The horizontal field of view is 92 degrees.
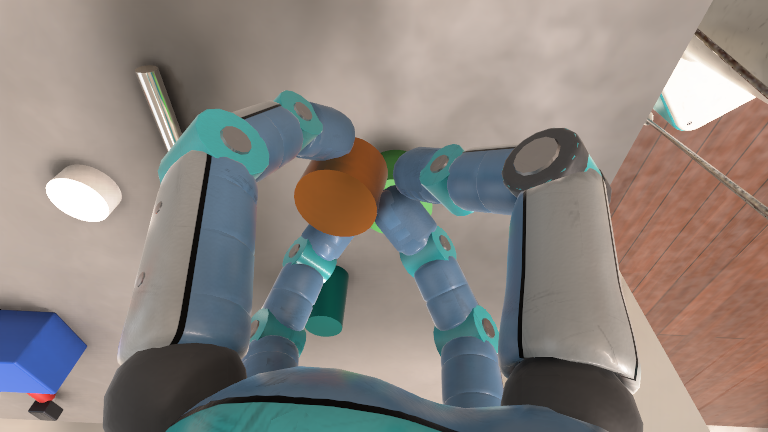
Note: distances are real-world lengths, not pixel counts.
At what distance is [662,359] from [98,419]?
91.2cm

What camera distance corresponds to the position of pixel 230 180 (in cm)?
6.2

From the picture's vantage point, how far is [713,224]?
124.0cm

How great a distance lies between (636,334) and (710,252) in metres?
0.922

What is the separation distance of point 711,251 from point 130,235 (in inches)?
67.55

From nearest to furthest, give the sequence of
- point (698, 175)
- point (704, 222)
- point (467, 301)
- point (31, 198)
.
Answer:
point (467, 301) → point (31, 198) → point (698, 175) → point (704, 222)

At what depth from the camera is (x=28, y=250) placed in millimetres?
278

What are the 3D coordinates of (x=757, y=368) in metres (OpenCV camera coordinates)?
(1.867, 0.762, 1.863)

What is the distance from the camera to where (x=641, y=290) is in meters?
1.483

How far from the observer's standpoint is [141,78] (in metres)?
0.177

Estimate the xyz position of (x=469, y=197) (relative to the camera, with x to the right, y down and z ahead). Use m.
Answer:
(0.019, -0.004, 0.084)

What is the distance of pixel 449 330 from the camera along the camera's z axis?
111mm

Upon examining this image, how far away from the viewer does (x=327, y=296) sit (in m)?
0.256

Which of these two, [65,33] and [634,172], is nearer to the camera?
[65,33]

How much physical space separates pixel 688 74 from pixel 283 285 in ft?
2.844

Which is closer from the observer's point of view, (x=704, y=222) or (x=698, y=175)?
(x=698, y=175)

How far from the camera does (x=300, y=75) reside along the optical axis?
18.3 centimetres

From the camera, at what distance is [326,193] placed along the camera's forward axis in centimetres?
11.1

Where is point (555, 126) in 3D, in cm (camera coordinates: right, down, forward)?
(9.0, -4.7, 19.7)

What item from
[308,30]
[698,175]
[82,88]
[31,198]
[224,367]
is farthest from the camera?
[698,175]

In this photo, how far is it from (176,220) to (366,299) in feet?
0.854

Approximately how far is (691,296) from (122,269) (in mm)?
1901

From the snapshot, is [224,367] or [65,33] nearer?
[224,367]
